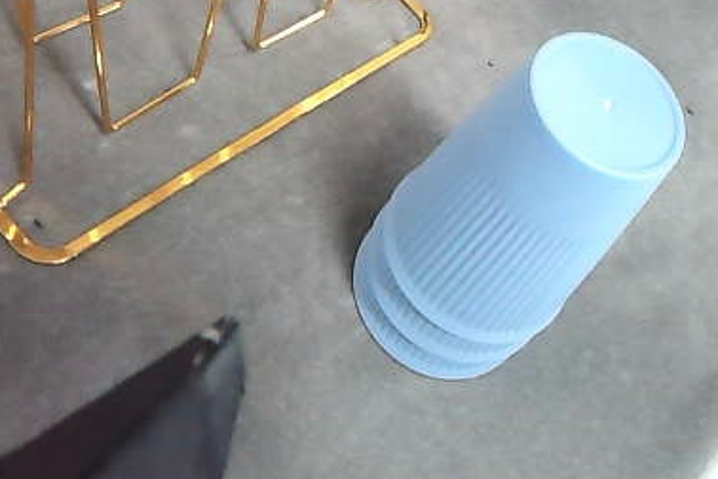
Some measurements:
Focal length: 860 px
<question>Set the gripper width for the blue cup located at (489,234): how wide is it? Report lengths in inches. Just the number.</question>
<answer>2.7</answer>
